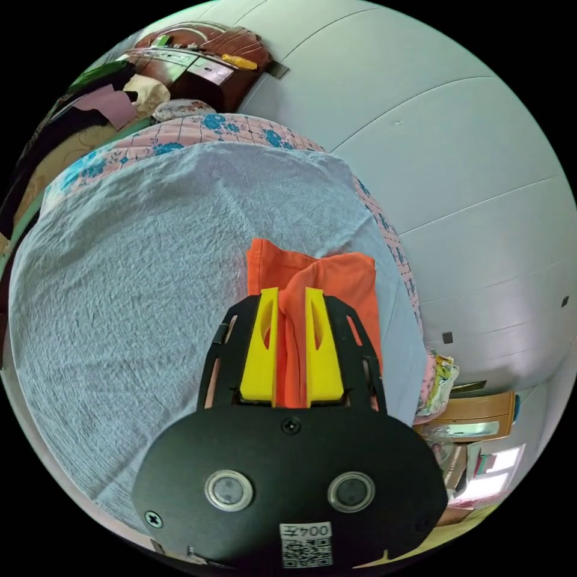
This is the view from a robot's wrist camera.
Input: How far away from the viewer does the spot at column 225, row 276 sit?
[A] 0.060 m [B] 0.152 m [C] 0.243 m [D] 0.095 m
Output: [C] 0.243 m
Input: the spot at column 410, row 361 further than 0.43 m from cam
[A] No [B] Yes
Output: [B] Yes
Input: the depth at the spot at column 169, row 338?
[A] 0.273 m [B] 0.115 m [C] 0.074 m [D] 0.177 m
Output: [D] 0.177 m
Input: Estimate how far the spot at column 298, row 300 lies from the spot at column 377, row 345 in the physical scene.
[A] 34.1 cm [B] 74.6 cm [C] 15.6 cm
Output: [A] 34.1 cm
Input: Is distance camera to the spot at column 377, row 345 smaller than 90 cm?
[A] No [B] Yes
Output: [B] Yes
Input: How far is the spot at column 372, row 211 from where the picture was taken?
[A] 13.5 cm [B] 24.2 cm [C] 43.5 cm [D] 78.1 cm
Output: [D] 78.1 cm
